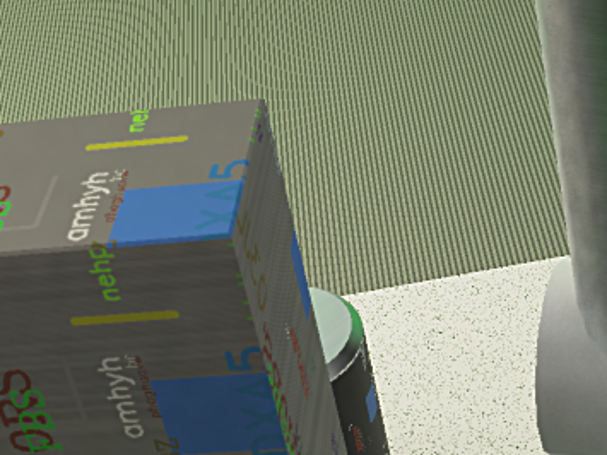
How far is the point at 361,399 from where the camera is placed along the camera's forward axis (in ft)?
2.04

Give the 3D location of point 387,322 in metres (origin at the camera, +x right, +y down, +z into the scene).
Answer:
(0.042, 0.048, 0.808)

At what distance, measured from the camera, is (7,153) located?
0.40 metres

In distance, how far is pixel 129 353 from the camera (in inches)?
15.02

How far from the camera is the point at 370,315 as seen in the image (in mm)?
815

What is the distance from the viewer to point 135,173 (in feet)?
1.26

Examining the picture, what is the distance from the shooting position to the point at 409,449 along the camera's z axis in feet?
2.41

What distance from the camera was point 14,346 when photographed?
15.13 inches

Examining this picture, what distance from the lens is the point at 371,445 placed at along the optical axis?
25.05 inches

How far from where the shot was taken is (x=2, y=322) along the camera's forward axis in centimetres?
38.0
